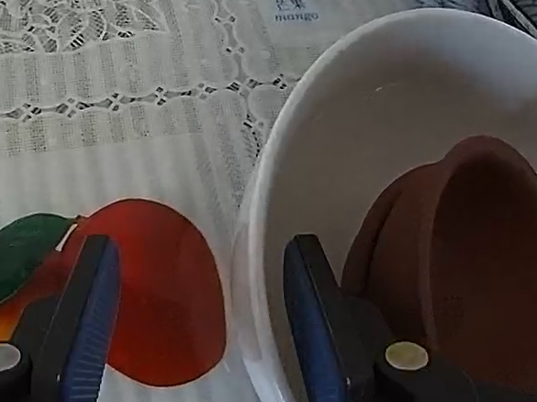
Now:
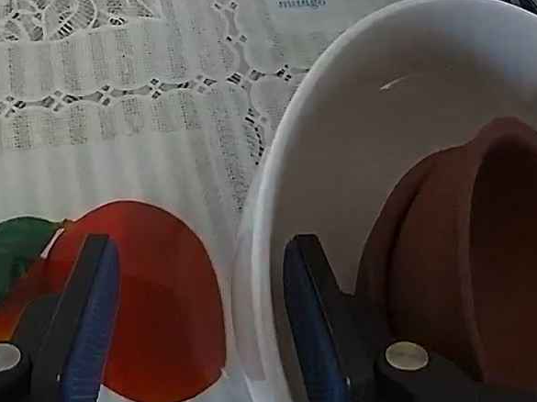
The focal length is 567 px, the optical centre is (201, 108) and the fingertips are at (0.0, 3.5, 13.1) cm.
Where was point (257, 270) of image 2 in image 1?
[253, 265]
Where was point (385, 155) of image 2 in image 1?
[371, 155]
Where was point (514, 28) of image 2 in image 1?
[494, 42]
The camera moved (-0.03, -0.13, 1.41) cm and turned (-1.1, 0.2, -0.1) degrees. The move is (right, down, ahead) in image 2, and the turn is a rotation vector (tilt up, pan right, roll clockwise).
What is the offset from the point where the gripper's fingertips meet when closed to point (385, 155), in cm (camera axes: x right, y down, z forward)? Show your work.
In image 1: (371, 155)
Lens distortion: too large to triangulate
Depth by eye ≈ 13.0 cm
Right of the camera ≈ 4.4 cm
Down from the camera ≈ 1.1 cm
From the fingertips = (right, down, depth) − fingertips = (4.4, 1.1, 13.0) − (0.0, 3.5, 13.1) = (4.4, -2.4, -0.1) cm
Would the fingertips close on that exact spot? no
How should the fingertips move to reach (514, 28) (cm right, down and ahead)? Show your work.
In image 1: (494, 42)
Lens distortion: too large to triangulate
Depth by eye ≈ 12.0 cm
Right of the camera ≈ 7.5 cm
Down from the camera ≈ -1.9 cm
From the fingertips = (right, down, depth) − fingertips = (7.5, -1.9, 12.0) − (0.0, 3.5, 13.1) = (7.5, -5.4, -1.1) cm
Would the fingertips close on that exact spot? no
